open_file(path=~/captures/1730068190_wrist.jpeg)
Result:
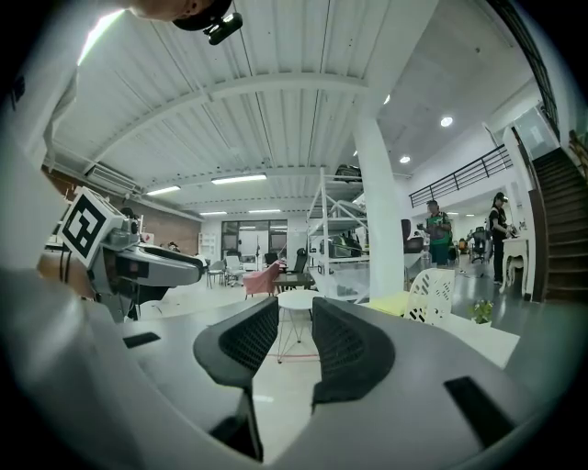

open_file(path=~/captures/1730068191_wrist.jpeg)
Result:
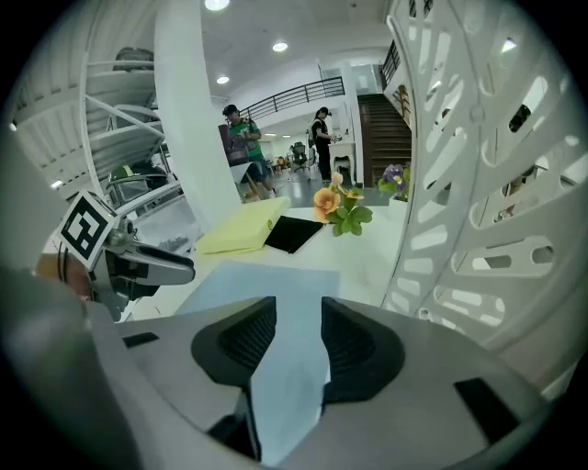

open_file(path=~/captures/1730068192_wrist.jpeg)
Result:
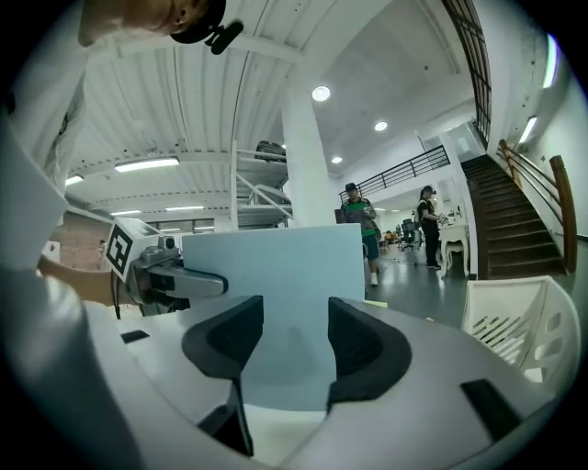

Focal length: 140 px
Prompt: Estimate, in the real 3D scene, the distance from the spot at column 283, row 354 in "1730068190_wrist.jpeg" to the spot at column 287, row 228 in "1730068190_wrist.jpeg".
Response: The Euclidean distance from the spot at column 283, row 354 in "1730068190_wrist.jpeg" to the spot at column 287, row 228 in "1730068190_wrist.jpeg" measures 14.6 feet.

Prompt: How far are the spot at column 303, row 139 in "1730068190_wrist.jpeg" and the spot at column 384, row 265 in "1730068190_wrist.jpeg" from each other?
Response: Straight-line distance, the spot at column 303, row 139 in "1730068190_wrist.jpeg" to the spot at column 384, row 265 in "1730068190_wrist.jpeg": 7.2 feet.

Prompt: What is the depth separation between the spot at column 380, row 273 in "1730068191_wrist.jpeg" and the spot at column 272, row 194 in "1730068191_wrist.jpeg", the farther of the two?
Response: Relative to the camera, the spot at column 272, row 194 in "1730068191_wrist.jpeg" is deeper than the spot at column 380, row 273 in "1730068191_wrist.jpeg" by 6.6 feet.

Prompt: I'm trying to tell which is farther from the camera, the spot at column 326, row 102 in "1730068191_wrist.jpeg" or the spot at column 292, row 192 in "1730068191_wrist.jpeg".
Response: Between the spot at column 326, row 102 in "1730068191_wrist.jpeg" and the spot at column 292, row 192 in "1730068191_wrist.jpeg", the one lying at greater depth is the spot at column 326, row 102 in "1730068191_wrist.jpeg".

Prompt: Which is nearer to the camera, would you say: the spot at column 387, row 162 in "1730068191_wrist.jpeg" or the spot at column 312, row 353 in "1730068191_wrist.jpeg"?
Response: Measured from the camera, the closer of the spot at column 387, row 162 in "1730068191_wrist.jpeg" and the spot at column 312, row 353 in "1730068191_wrist.jpeg" is the spot at column 312, row 353 in "1730068191_wrist.jpeg".

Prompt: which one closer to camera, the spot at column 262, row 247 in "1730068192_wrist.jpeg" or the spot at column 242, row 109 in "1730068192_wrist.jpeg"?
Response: In the comparison between the spot at column 262, row 247 in "1730068192_wrist.jpeg" and the spot at column 242, row 109 in "1730068192_wrist.jpeg", the closer to the camera is the spot at column 262, row 247 in "1730068192_wrist.jpeg".

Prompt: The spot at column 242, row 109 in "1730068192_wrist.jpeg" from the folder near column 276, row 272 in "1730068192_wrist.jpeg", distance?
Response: The real-world distance between the spot at column 242, row 109 in "1730068192_wrist.jpeg" and the folder near column 276, row 272 in "1730068192_wrist.jpeg" is approximately 7.2 feet.

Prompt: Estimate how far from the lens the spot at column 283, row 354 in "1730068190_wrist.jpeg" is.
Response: The range from the camera to the spot at column 283, row 354 in "1730068190_wrist.jpeg" is 4.0 feet.

